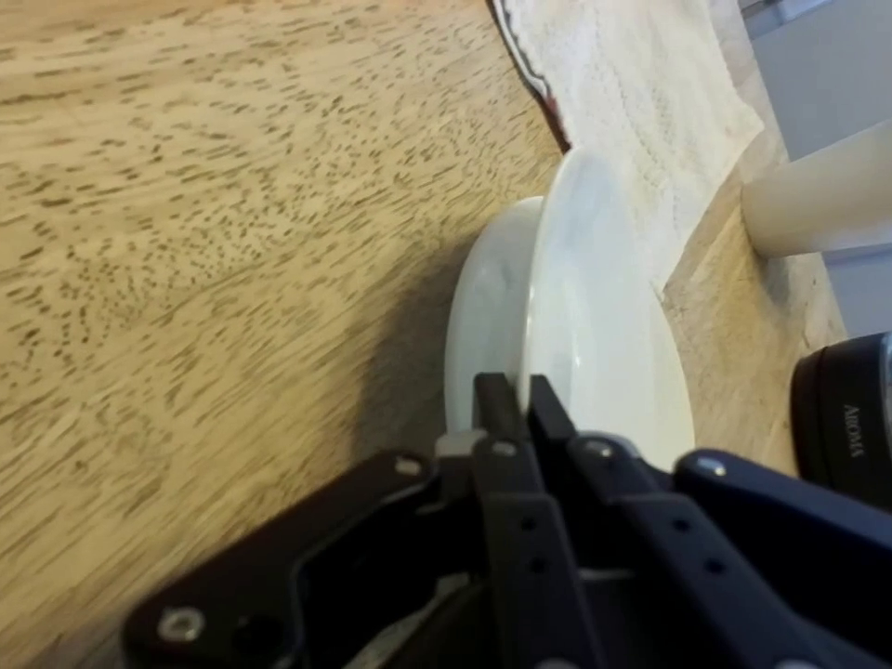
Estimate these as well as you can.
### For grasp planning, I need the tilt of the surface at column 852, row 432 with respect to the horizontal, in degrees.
Around 81°.

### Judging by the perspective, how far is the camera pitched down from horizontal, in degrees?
Around 40°.

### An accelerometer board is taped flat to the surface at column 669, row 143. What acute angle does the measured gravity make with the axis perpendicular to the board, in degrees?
Around 0°.

